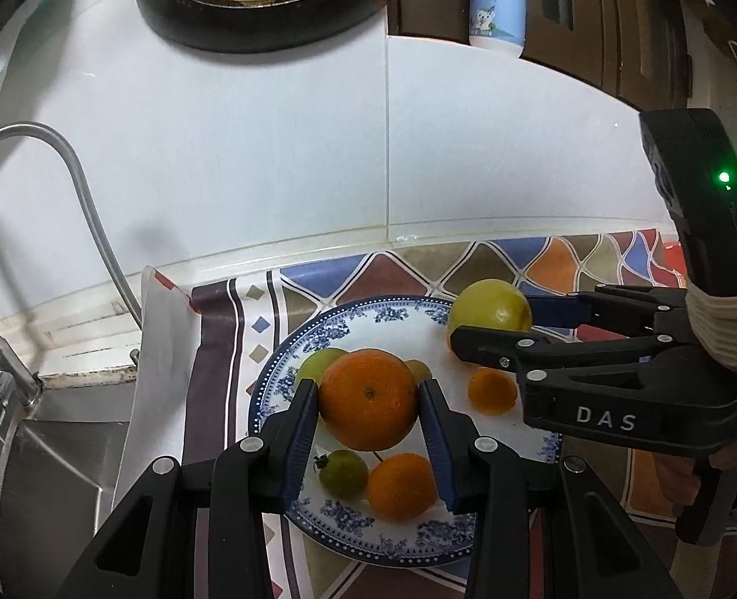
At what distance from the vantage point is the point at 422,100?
22.5 cm

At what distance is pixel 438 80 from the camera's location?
8.42 inches

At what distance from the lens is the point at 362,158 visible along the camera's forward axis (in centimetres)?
24.9

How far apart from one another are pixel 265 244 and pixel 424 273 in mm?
156

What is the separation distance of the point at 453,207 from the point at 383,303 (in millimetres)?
126

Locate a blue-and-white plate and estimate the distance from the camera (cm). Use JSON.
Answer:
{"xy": [297, 348], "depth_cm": 23.5}

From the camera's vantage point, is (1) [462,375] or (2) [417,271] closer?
(1) [462,375]

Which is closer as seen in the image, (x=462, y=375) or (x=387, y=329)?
(x=462, y=375)

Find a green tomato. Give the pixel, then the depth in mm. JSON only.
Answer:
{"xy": [343, 474], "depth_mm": 145}

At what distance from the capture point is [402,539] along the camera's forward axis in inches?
4.91

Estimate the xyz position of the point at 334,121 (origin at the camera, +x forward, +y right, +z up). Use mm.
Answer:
(223, -28, 147)

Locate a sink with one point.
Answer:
[47, 469]

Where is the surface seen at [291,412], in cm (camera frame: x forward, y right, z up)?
(9.3, -2.5, -3.7)

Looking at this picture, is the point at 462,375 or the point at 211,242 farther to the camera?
the point at 211,242

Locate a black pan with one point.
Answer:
(271,14)

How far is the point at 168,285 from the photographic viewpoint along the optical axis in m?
0.219

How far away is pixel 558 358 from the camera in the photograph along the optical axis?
0.309ft

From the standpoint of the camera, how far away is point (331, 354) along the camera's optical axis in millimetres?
187

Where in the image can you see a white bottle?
(497, 9)

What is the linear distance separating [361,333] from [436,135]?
0.625 feet

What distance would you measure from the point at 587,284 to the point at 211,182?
43.2 cm

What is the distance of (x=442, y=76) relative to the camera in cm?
21.2
